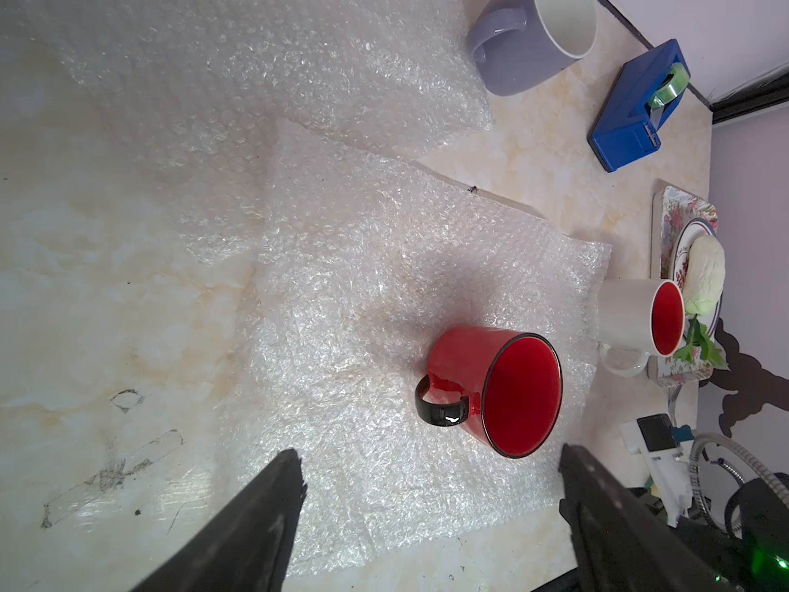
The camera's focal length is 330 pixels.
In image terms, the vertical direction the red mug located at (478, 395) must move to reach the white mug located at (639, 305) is up.
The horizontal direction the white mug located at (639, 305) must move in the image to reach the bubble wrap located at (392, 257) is left.
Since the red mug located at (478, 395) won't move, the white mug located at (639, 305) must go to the left in the image to meet it.
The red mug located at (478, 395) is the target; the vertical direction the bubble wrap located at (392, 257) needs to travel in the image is down.
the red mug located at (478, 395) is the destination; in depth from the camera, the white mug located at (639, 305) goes closer
